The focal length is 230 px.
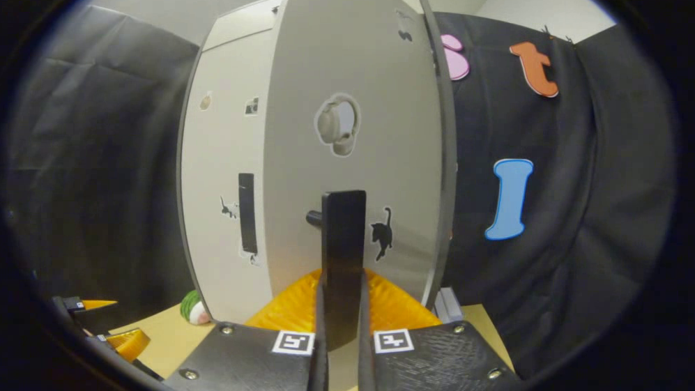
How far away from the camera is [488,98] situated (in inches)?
20.03

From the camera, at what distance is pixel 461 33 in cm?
47.8

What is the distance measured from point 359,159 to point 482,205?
23.56 inches

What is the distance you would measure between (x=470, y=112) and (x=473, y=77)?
13.6 cm

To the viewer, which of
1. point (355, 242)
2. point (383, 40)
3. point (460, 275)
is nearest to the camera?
point (355, 242)

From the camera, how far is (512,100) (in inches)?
18.96

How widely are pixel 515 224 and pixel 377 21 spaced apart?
2.370 ft

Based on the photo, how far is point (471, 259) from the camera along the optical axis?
24.75 inches

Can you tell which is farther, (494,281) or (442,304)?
(494,281)

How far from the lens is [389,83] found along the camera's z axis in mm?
150

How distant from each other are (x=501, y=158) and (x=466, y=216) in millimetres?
227

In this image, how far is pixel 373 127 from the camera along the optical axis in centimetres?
14.8

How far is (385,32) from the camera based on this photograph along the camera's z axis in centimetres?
14.2

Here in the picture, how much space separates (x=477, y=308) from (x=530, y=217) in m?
0.44

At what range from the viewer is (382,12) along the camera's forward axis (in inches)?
5.45

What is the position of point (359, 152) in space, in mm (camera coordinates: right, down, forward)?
(8, -32, 144)

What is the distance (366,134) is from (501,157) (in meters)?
0.60

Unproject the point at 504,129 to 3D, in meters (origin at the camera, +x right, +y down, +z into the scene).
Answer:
(0.469, -0.209, 0.515)

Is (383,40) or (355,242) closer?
(355,242)

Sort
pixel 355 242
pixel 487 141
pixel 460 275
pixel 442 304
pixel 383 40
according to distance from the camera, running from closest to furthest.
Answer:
pixel 355 242 → pixel 383 40 → pixel 442 304 → pixel 487 141 → pixel 460 275

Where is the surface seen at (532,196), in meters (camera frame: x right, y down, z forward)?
(0.587, 0.018, 0.524)

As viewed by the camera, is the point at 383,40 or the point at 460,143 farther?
the point at 460,143

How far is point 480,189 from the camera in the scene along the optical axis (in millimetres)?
577
